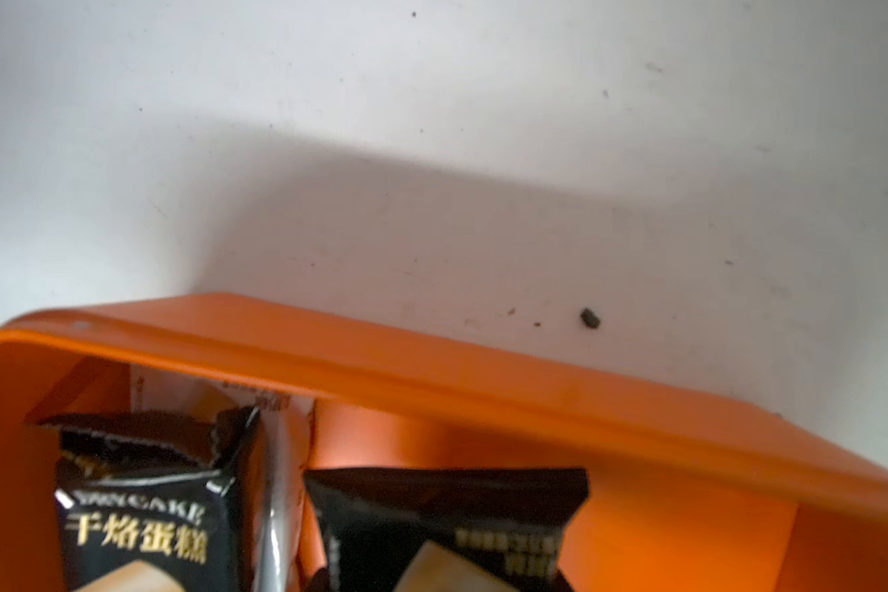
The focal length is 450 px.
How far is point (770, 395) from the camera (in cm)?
11.9
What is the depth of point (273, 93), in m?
0.115
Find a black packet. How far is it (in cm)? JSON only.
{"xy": [147, 468], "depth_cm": 9.5}
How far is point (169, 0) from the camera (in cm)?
11.4
